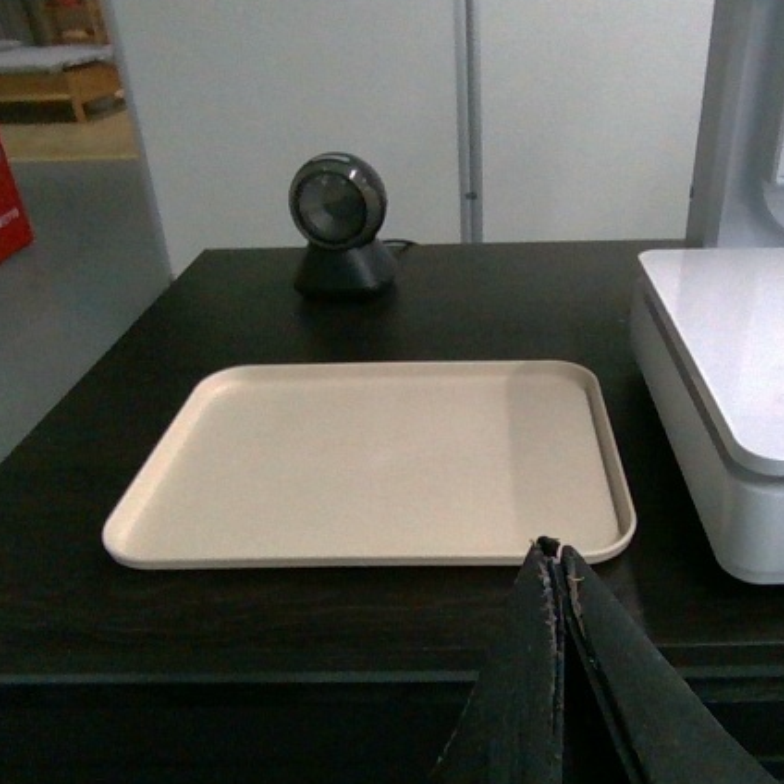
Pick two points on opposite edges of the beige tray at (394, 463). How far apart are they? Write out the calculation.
Real span ~ 30.6 cm
Edges: (144, 467), (619, 460)
Span in pixels = sqrt((619 - 144)**2 + (467 - 460)**2) = 475 px
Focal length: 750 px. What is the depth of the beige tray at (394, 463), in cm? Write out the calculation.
Distance from the camera = focal length * real span / span in pixels = 750 * 30.6 / 475 = 48.3 cm
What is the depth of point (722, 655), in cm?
35.9
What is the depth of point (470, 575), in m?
0.404
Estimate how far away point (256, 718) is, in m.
0.380
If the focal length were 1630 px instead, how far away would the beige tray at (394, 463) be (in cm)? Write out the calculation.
Distance from the camera = focal length * real span / span in pixels = 1630 * 30.6 / 475 = 105.0 cm
